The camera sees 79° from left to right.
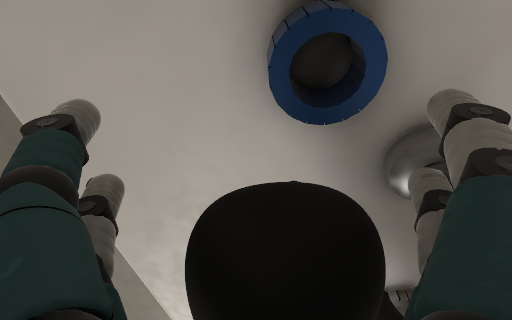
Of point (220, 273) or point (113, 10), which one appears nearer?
point (220, 273)

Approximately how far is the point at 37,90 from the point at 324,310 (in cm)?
27.5

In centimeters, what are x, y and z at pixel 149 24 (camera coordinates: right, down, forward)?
(-7.8, -9.9, 22.8)

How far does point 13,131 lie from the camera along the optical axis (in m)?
1.16

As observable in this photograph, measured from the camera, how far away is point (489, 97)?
0.851 feet

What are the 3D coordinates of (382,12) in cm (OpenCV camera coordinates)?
(9.1, -10.6, 22.3)

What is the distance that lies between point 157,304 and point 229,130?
1.84 meters

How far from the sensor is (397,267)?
38.5 centimetres

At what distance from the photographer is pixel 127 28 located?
22.9cm

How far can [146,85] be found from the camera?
254 mm

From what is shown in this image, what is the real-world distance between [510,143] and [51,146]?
0.416 ft

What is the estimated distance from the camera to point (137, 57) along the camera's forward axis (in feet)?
0.79

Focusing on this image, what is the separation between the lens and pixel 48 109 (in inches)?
10.46

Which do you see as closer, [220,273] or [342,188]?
[220,273]

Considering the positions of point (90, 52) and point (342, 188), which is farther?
point (342, 188)

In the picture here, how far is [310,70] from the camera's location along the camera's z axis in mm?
247

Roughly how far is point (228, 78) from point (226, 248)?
0.532 ft

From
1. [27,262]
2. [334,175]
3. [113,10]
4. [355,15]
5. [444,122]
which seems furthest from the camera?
[334,175]

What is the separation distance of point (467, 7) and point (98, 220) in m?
0.27

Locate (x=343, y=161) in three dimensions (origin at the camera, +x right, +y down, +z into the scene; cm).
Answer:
(8.3, 0.1, 29.6)

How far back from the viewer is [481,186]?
66mm

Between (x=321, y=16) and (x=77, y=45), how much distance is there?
182 millimetres

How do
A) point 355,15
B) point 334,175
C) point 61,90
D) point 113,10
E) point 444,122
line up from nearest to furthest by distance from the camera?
point 444,122 < point 355,15 < point 113,10 < point 61,90 < point 334,175
